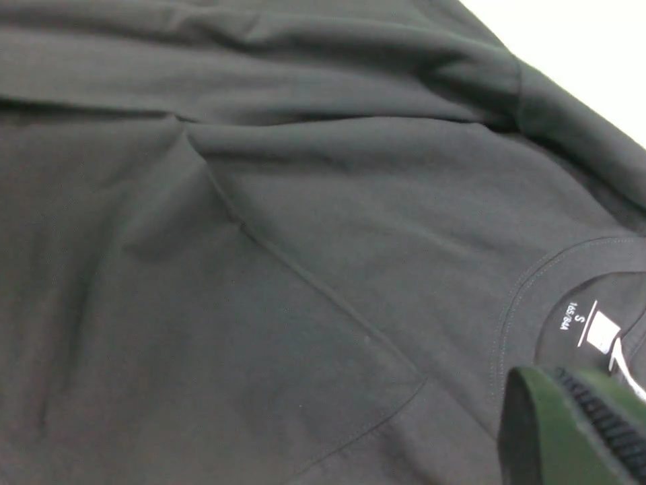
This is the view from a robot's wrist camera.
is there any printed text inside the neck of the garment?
Yes, there is small white print inside the neck.
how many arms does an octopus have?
An octopus has eight arms.
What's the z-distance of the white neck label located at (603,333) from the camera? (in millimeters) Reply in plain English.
Along the camera's viewing axis, the white neck label located at (603,333) is 371 millimeters out.
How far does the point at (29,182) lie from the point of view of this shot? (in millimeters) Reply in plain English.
In camera coordinates, the point at (29,182) has a depth of 318 millimeters.
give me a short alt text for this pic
Dark crew-neck top laid out near a gripper
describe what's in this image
A dark grey or black garment with a round neckline lies on a white surface, with part of a green and black gripper at the bottom right.
